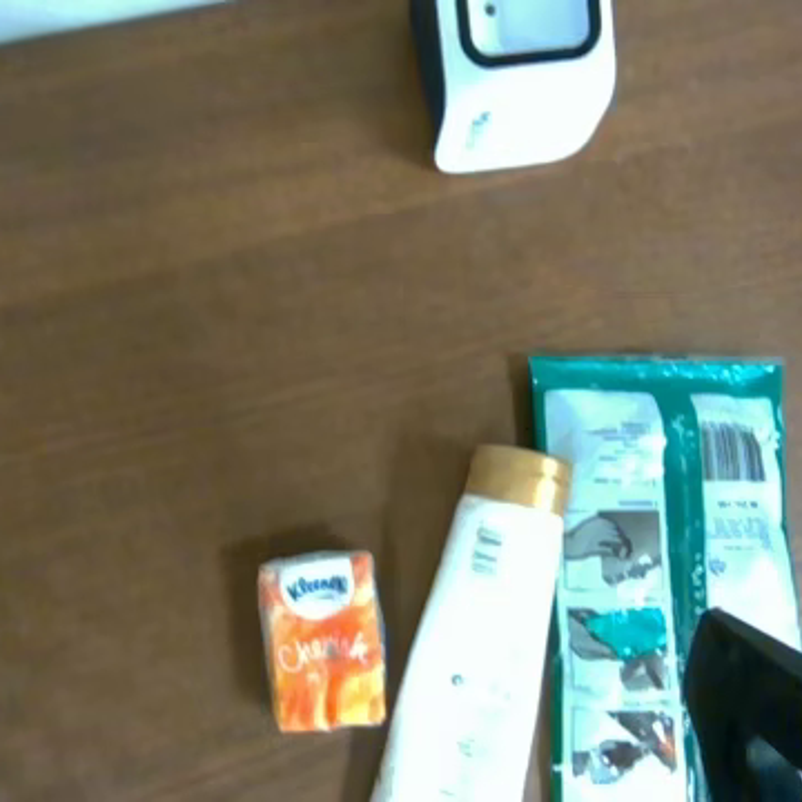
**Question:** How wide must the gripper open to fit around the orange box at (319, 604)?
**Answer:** 5.4 centimetres

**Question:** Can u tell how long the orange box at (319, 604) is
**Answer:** 7.8 centimetres

